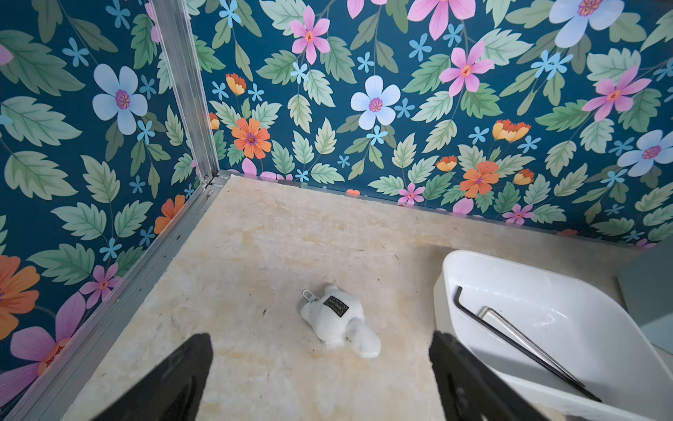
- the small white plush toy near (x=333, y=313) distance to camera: 29.0 centimetres
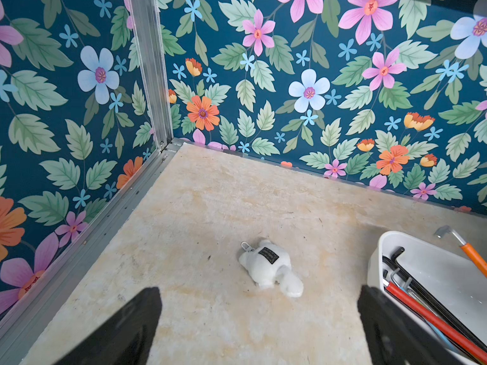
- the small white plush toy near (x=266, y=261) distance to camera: 32.3 centimetres
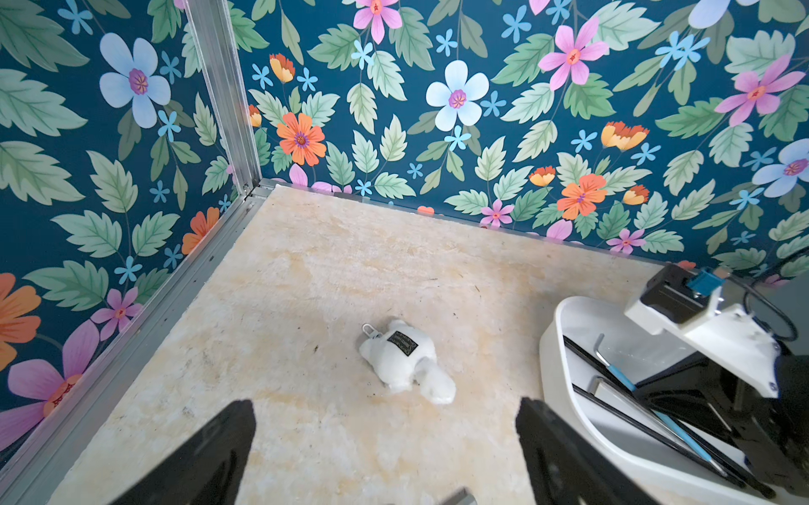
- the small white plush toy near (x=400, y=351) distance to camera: 28.7 centimetres
